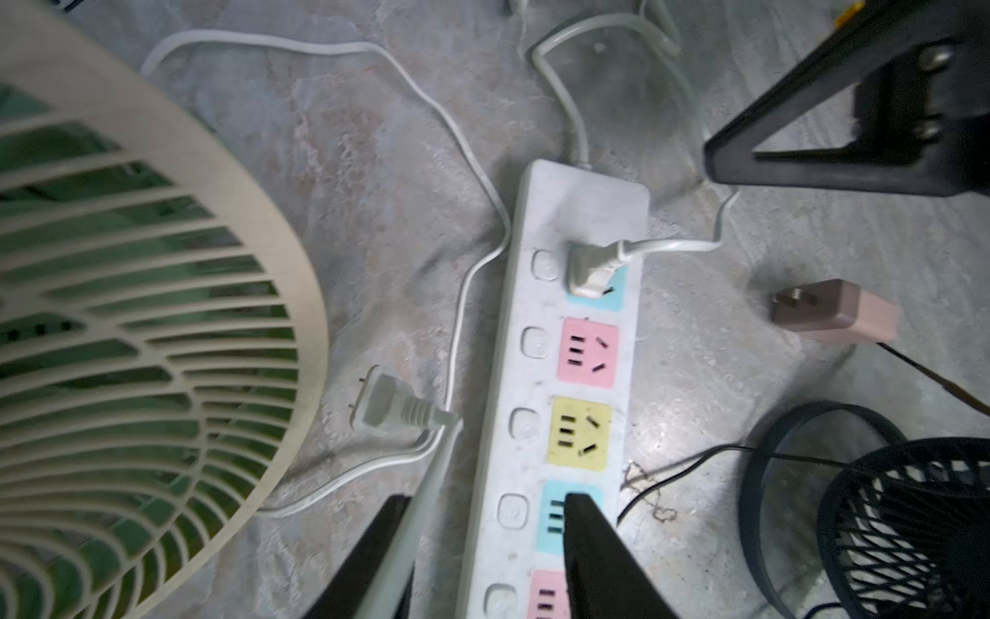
<question>Vertically, in the tool's frame, how far is it from the tool tip's line to the power strip at 583,205? No need to be exact.</question>
<answer>up: 2 inches</answer>
<question>What's the approach-axis offset to the power strip at 583,205 from the fingertips? No need to be exact.</question>
<answer>6 inches</answer>
<question>wrist view, fingers at the cream-grilled fan at 135,321, up or down?</question>
<answer>up</answer>
<question>Is the power strip at 583,205 left or right of the robot hand?</question>
<answer>right</answer>
<question>Lateral offset direction of the cream-grilled fan at 135,321 relative to the TCP: left or right?</question>
<answer>left</answer>
